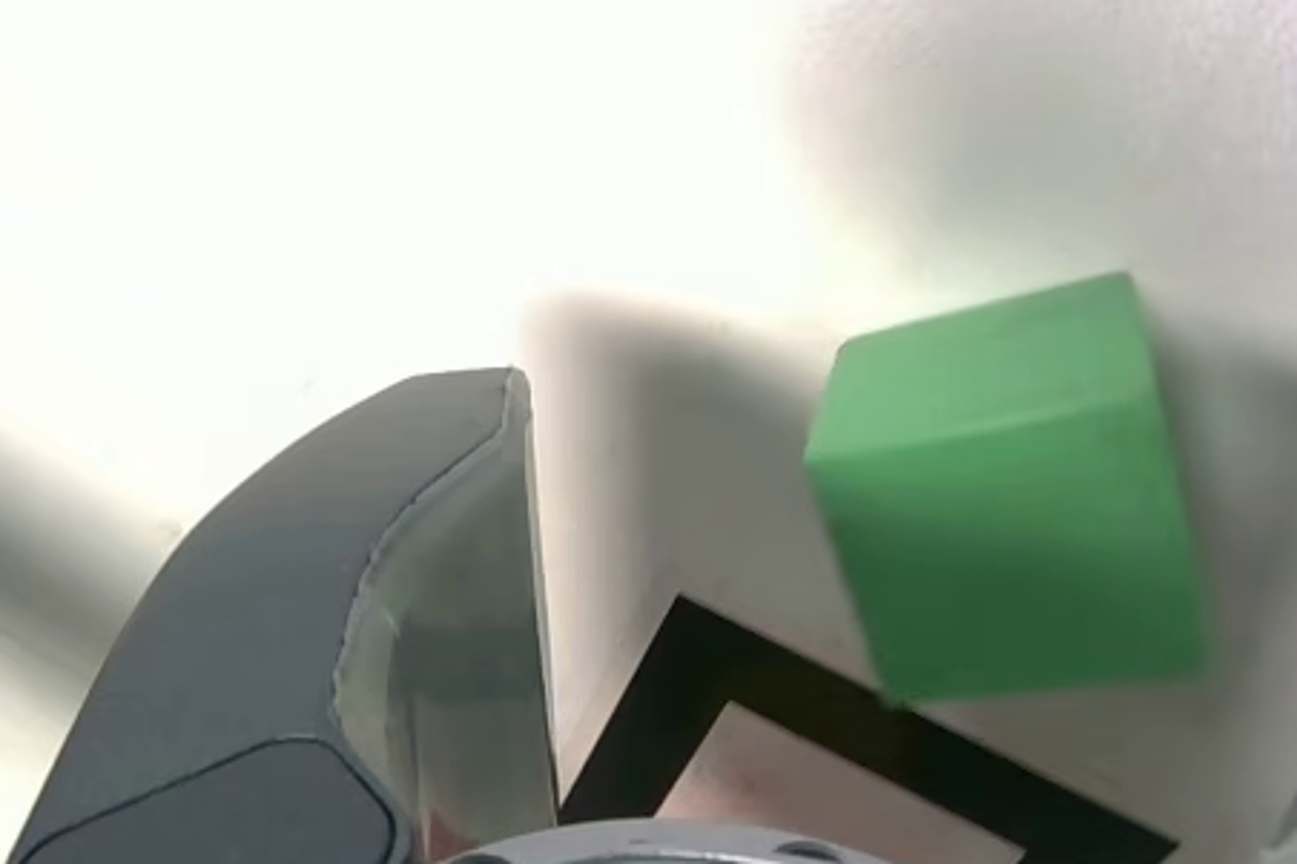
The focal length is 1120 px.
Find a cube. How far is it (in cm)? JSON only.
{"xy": [988, 452], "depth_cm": 13.2}
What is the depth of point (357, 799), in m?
0.07
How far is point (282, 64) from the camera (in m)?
0.18
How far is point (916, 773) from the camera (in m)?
0.21
